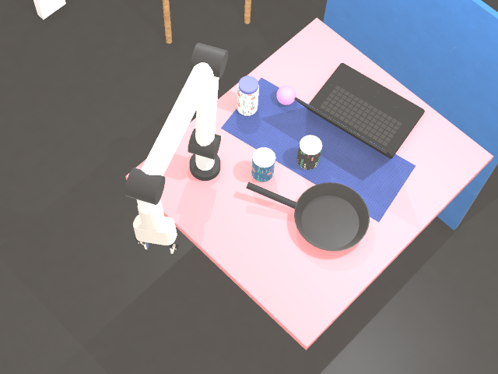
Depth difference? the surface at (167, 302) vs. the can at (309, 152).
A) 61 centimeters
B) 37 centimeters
A)
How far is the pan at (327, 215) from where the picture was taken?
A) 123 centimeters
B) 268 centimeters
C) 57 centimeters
B)
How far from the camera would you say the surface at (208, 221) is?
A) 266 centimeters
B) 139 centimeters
A)
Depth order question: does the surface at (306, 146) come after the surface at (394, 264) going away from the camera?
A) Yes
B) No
B)
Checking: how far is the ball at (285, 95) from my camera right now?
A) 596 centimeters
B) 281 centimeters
B)
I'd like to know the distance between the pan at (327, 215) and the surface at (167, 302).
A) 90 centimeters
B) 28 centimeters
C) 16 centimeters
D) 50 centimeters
A)
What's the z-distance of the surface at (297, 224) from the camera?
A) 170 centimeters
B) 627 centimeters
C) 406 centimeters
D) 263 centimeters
D)
